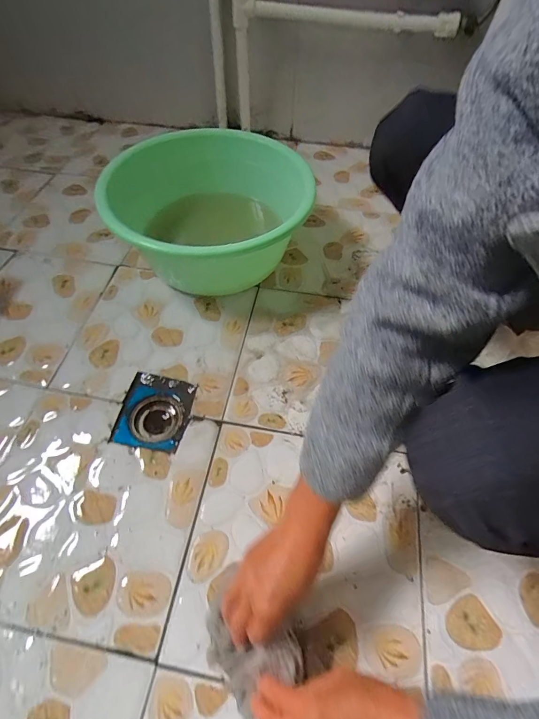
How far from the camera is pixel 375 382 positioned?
0.924ft

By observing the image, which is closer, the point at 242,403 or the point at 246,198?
the point at 242,403

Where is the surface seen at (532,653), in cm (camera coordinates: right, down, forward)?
(30.5, 34.0, 41.7)

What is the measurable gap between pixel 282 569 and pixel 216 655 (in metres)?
0.146

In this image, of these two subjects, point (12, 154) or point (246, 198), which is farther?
point (12, 154)

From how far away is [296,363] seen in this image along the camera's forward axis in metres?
0.645

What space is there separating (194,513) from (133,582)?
0.107 m

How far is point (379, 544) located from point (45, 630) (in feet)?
1.394

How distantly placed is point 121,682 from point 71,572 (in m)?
0.138

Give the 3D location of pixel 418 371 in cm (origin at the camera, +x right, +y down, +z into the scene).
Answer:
(11.5, 1.0, 27.7)

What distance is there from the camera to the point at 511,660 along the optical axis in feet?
1.347

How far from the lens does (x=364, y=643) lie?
425 millimetres

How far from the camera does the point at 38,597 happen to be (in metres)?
0.446

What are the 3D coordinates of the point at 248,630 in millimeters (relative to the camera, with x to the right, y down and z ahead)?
(-21, 269, 357)

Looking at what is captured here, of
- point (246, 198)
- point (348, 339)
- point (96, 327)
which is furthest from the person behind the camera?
point (246, 198)

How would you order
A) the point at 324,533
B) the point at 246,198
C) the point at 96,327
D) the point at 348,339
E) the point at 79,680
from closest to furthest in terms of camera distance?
the point at 348,339
the point at 324,533
the point at 79,680
the point at 96,327
the point at 246,198

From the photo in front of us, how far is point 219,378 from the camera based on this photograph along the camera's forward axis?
0.626 metres

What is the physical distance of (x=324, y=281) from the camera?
762 mm

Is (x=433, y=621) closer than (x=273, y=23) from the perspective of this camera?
Yes

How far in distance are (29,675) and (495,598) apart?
0.556 m

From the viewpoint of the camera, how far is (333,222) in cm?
86.1

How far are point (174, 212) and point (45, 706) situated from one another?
81.3 centimetres

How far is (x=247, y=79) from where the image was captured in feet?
3.087
